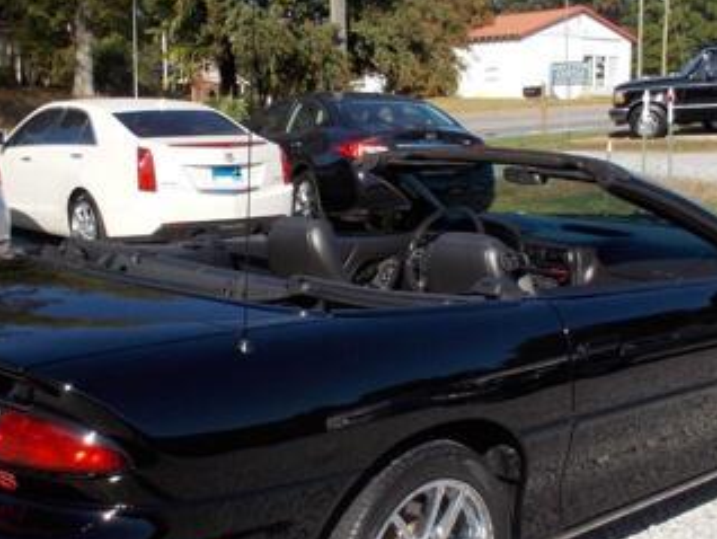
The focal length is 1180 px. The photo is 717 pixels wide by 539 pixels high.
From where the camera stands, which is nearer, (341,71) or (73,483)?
(73,483)

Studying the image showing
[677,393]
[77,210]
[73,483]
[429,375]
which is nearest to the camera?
[73,483]

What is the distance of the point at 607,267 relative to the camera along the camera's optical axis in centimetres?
433

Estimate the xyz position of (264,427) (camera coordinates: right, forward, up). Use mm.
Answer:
(-219, 2764, -369)

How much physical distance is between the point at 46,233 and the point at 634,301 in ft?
28.4

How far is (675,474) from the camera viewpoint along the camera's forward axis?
3971mm

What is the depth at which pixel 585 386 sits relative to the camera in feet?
11.6

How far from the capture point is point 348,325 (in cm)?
309

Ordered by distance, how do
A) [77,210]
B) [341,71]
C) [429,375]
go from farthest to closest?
[341,71] > [77,210] > [429,375]

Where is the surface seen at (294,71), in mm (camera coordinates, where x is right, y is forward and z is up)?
(-1251, 22971, 3855)

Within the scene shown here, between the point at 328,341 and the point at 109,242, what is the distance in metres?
1.46

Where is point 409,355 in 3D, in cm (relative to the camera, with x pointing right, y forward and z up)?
(13, 311, -22)

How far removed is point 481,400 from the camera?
3218 millimetres

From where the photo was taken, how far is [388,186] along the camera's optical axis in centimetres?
467

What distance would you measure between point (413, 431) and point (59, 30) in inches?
1749

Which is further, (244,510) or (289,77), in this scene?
(289,77)

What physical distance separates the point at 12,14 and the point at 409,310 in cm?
4608

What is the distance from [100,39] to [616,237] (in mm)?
42963

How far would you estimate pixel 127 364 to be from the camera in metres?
2.71

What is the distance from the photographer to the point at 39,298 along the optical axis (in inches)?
128

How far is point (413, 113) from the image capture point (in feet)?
45.4

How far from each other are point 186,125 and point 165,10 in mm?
17373

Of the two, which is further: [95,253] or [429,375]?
[95,253]
